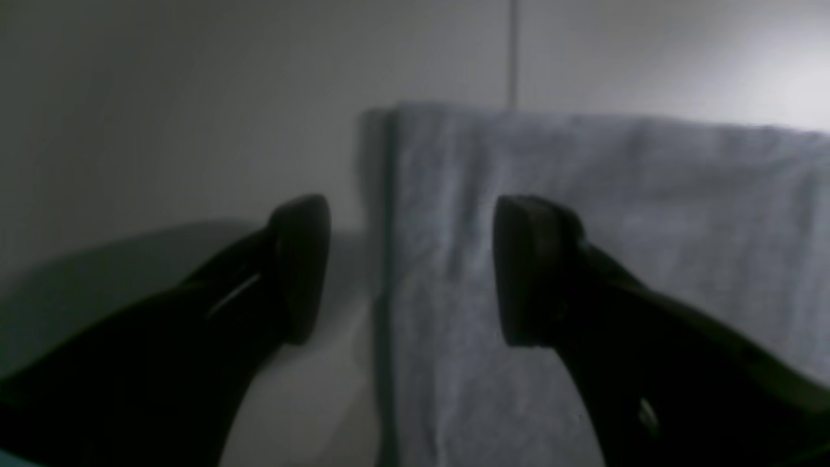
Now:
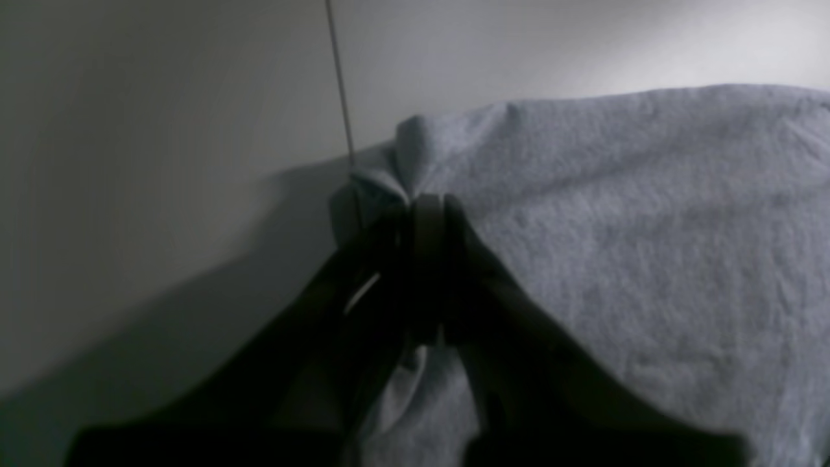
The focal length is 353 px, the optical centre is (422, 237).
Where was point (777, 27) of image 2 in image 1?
out of view
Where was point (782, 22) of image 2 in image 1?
out of view
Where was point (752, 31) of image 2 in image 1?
out of view
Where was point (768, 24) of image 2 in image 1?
out of view
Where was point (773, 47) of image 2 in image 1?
out of view
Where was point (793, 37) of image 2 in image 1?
out of view
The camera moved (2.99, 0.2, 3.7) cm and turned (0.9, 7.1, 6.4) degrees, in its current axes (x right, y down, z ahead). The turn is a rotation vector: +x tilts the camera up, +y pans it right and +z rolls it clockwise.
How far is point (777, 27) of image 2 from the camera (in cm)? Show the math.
Same point in image 1: out of view, so can't triangulate
Estimated depth ≈ 17.3 cm
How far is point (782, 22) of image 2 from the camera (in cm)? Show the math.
Same point in image 1: out of view, so can't triangulate
Estimated depth ≈ 17.5 cm
